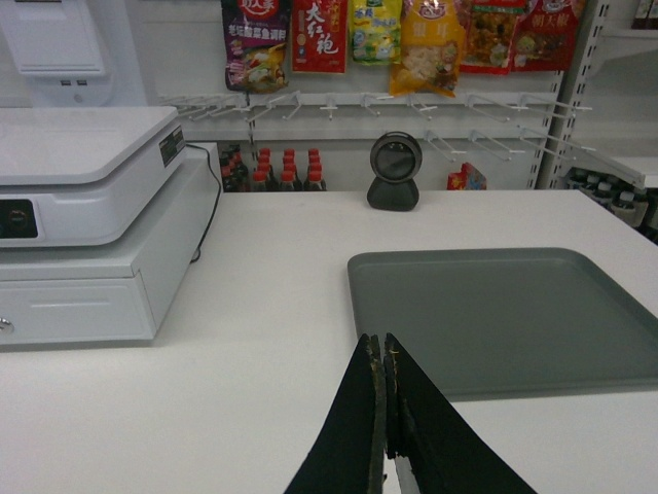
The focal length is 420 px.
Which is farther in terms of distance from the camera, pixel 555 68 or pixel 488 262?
pixel 555 68

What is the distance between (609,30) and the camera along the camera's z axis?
111.0 centimetres

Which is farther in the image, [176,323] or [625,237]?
[625,237]

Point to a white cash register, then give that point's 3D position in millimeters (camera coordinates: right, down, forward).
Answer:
[87, 221], at (-233, -31, 381)

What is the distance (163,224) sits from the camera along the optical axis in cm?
48.2

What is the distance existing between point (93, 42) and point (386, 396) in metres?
0.700

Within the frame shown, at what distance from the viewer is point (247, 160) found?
1236mm

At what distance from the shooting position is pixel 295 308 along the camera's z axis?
0.510 metres

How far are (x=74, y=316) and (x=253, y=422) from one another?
0.217 metres

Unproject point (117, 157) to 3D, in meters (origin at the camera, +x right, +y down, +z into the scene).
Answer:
(-0.219, -0.096, 0.406)

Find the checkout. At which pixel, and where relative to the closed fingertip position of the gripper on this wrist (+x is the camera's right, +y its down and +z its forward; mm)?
[206, 391], offset (-138, 110, 300)

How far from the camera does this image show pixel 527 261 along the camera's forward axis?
0.601m

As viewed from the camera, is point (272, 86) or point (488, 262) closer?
point (488, 262)

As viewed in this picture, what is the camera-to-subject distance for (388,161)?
28.96 inches

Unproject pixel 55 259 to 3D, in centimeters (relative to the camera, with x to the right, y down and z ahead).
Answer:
(-27.5, 0.5, 39.6)

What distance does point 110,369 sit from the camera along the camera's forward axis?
1.379 feet

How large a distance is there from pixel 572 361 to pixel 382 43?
91.9cm

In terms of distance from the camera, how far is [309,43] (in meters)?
1.060

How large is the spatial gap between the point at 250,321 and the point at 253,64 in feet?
2.688

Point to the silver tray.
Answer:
(509, 314)
